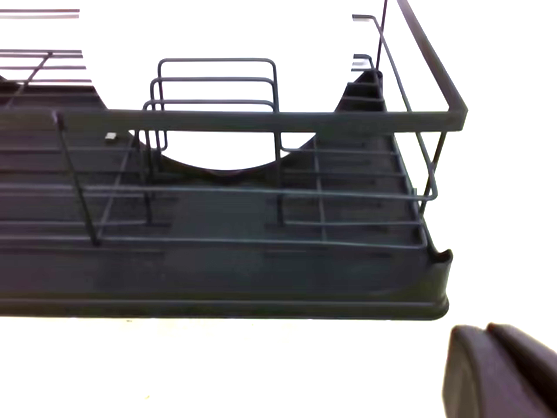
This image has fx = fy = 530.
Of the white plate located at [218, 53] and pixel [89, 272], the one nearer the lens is pixel [89, 272].
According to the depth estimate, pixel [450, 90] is 29.2 cm from the camera.
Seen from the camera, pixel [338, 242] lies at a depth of 36.2 cm.
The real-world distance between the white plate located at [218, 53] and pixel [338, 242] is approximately 18.6 cm.
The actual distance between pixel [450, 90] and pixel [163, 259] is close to 20.5 cm.
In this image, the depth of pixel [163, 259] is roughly 35.4 cm.
